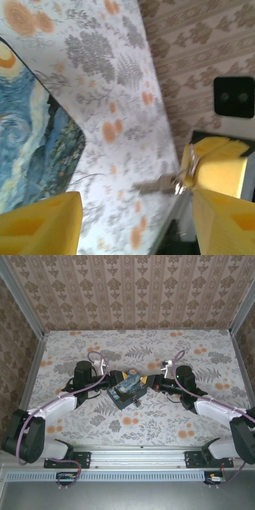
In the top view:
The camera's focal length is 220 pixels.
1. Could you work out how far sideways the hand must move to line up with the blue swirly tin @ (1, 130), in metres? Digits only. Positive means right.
-0.093
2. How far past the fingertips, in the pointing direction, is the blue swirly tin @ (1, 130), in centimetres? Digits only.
6.3
